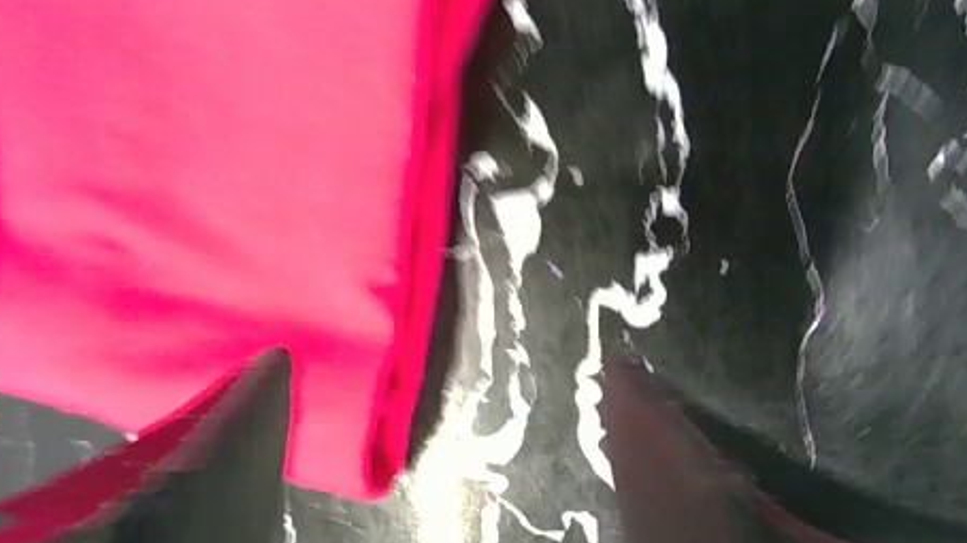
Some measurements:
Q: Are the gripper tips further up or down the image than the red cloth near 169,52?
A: Down.
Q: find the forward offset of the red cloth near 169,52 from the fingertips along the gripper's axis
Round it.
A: 0.13 m.
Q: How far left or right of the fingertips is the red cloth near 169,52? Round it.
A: Left: 0.09 m.
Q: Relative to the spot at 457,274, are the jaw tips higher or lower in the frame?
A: Lower.
